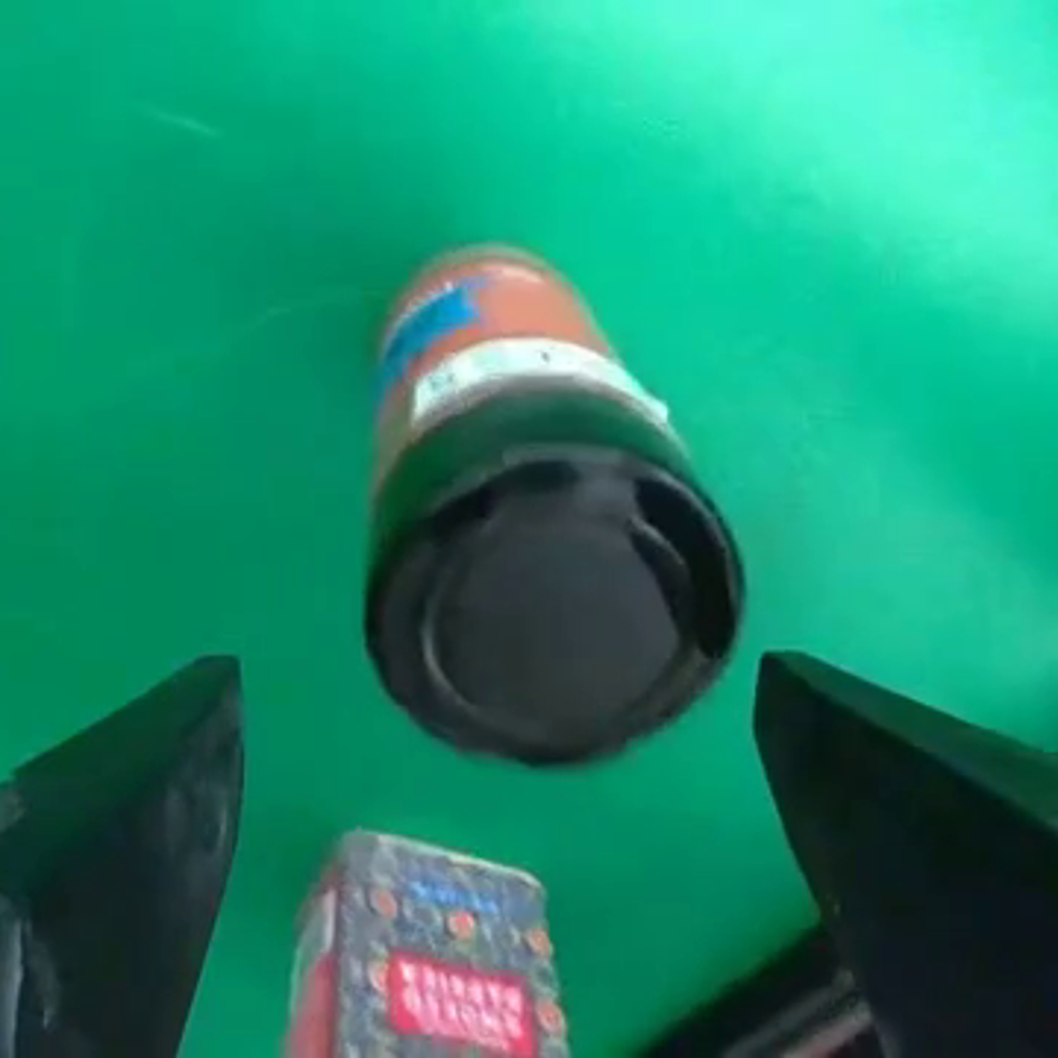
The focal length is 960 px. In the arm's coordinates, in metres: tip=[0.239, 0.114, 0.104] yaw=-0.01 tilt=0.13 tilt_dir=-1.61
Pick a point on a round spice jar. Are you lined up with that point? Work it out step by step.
Round spice jar: pixel (553, 559)
Where the gripper would land: (510, 694)
Gap right in the picture ≈ 0.004 m
Gap up in the picture ≈ 0.017 m
Picture right, in the arm's axes = (cos(yaw), sin(yaw)) = (cos(-0.01), sin(-0.01)) = (1.000, -0.010)
Picture up, in the arm's axes = (-sin(yaw), cos(yaw)) = (0.010, 1.000)
Move = gap right · picture right + gap up · picture up = 0.004 · (1.000, -0.010) + 0.017 · (0.010, 1.000) = (0.004, 0.017) m
Goal = tip + move = (0.239, 0.114) + (0.004, 0.017) = (0.243, 0.131) m
Length of the move = √(0.004² + 0.017²) = 0.017 m
Lined up (within 0.02 m)? 0.017 < 0.02, so yes
